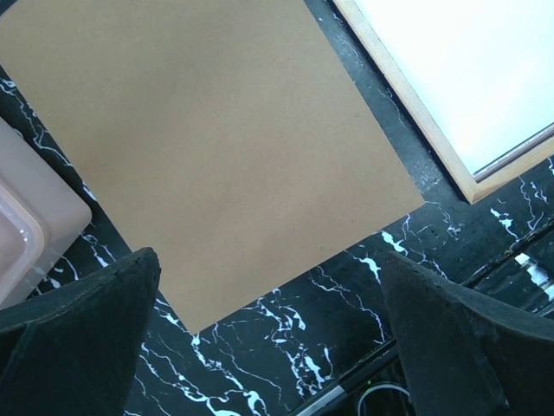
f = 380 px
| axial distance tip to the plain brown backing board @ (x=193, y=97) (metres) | 0.26 |
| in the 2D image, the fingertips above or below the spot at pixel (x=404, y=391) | above |
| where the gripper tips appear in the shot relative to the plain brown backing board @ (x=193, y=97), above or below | below |
